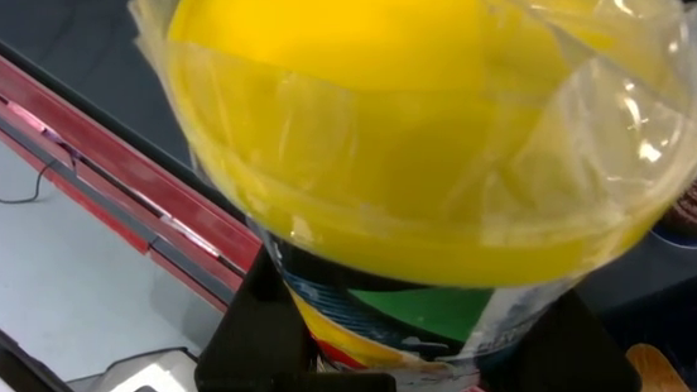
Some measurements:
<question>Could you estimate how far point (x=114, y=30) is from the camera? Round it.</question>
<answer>roughly 15 in</answer>
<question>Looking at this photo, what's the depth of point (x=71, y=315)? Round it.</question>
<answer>roughly 44 in</answer>
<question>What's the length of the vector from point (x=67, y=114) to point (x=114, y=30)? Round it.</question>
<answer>roughly 3 in</answer>
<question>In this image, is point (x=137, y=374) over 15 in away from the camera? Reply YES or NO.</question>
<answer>YES</answer>
